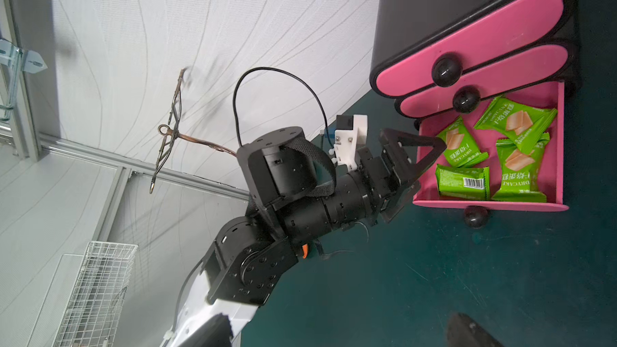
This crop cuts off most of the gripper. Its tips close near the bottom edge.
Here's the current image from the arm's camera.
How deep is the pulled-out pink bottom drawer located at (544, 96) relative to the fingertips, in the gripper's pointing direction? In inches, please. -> 10.2 inches more.
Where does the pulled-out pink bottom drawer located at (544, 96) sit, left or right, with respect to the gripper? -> Going by the photo, right.
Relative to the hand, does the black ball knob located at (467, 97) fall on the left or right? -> From what I can see, right.
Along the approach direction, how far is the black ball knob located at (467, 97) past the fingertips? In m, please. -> Looks like 0.239 metres.
